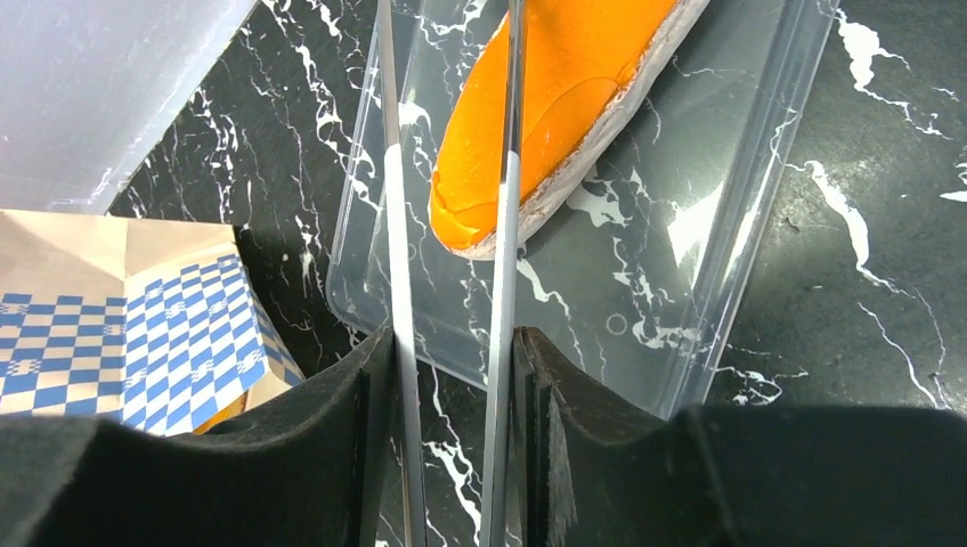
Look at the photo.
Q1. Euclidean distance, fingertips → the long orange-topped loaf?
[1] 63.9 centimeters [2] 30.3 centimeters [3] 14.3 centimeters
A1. 3

